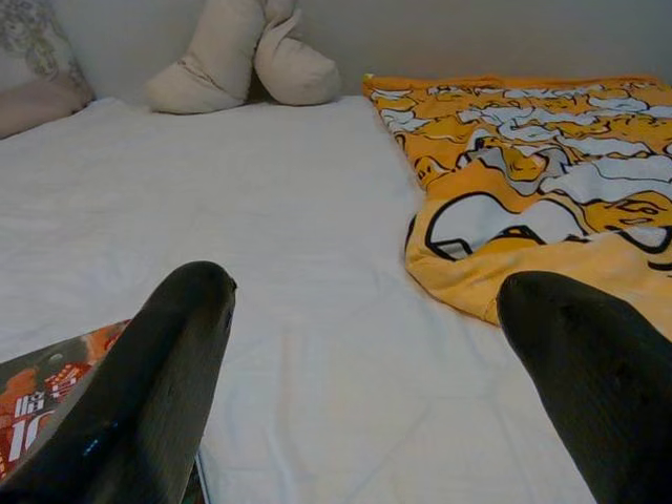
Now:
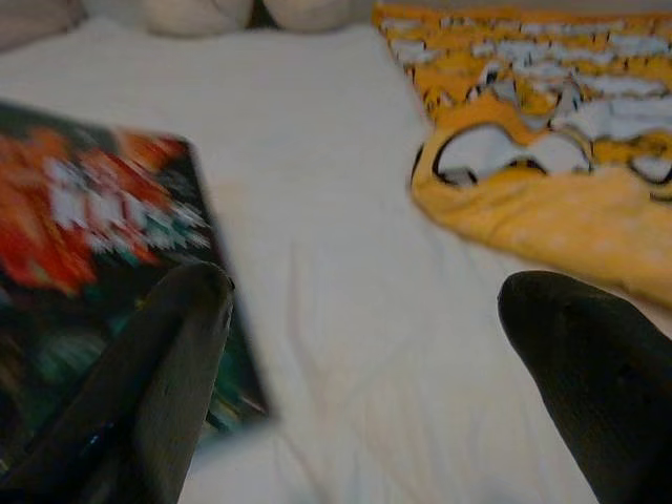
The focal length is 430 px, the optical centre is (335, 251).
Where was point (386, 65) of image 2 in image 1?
[378, 134]
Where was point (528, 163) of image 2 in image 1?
[521, 231]
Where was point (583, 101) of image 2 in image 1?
[570, 165]
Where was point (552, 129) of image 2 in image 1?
[543, 195]
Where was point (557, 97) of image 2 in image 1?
[544, 161]
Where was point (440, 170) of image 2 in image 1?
[433, 242]
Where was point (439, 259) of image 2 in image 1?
[436, 338]
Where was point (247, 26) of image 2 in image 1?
[245, 102]
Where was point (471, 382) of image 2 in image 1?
[478, 483]
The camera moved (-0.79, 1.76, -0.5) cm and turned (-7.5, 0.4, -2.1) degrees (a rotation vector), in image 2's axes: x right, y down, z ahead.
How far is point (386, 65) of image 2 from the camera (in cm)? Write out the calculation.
Match in image 1: (378, 134)
Lens distortion: small
Corrected for the turn = (378, 134) rotated by (7.5, -0.4, 2.1) degrees = (382, 73)
Disparity in y = 73 - 65 = 8 px, too small to triangulate
Depth ≈ 73.8 cm
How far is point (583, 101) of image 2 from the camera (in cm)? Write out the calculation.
Match in image 1: (570, 165)
Lens distortion: small
Corrected for the turn = (570, 165) rotated by (7.5, -0.4, 2.1) degrees = (578, 114)
Disparity in y = 114 - 101 = 13 px
Pixels from centre = 114 - 251 = -137 px
Depth = (focal length × move down - pixels from centre × move ahead) / disparity = (430 × 1.76 - (-137) × (-0.5)) / 13 = (756.8 - 68.5) / 13 = 688.3 / 13 = 52.9 cm
